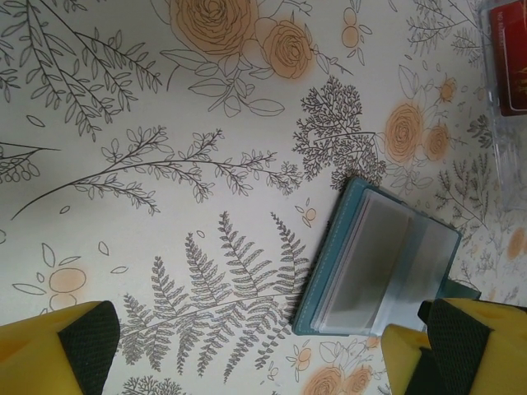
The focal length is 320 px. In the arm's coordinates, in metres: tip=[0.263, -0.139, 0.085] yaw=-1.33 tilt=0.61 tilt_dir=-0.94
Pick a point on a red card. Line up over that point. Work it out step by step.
Red card: pixel (507, 18)
Where the gripper would land: (188, 241)
Offset right in the picture ≈ 0.238 m
Offset up in the picture ≈ 0.125 m
Picture right, in the arm's axes = (cos(yaw), sin(yaw)) = (cos(-1.33), sin(-1.33)) = (0.238, -0.971)
Picture up, in the arm's axes = (-sin(yaw), cos(yaw)) = (0.971, 0.238)
Move = offset right * picture right + offset up * picture up = 0.238 * (0.238, -0.971) + 0.125 * (0.971, 0.238) = (0.178, -0.201) m
Goal = tip + move = (0.263, -0.139) + (0.178, -0.201) = (0.441, -0.340) m
Distance to move = sqrt(0.178^2 + (-0.201)^2) = 0.268 m
Already lined up (within 0.02 m)? 0.268 >= 0.02, so no
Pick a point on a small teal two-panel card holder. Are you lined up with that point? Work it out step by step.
Small teal two-panel card holder: pixel (387, 255)
Where the gripper would land: (188, 241)
Offset right in the picture ≈ 0.136 m
Offset up in the picture ≈ -0.038 m
Picture right, in the arm's axes = (cos(yaw), sin(yaw)) = (cos(-1.33), sin(-1.33)) = (0.238, -0.971)
Picture up, in the arm's axes = (-sin(yaw), cos(yaw)) = (0.971, 0.238)
Move = offset right * picture right + offset up * picture up = 0.136 * (0.238, -0.971) + (-0.038) * (0.971, 0.238) = (-0.005, -0.141) m
Goal = tip + move = (0.263, -0.139) + (-0.005, -0.141) = (0.258, -0.280) m
Distance to move = sqrt((-0.005)^2 + (-0.141)^2) = 0.141 m
Lined up (within 0.02 m)? 0.141 >= 0.02, so no
